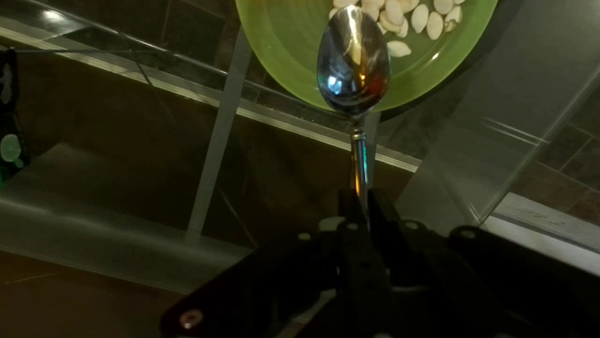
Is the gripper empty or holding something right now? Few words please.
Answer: Holding something
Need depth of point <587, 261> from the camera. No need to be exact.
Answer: About 125 centimeters
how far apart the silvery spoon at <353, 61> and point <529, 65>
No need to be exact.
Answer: About 20 centimeters
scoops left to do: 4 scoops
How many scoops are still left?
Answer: There are 4 scoops left.
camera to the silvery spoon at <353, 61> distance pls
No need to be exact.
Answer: About 18 centimeters
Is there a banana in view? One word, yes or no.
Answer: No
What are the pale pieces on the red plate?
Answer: The plate is green, not red.
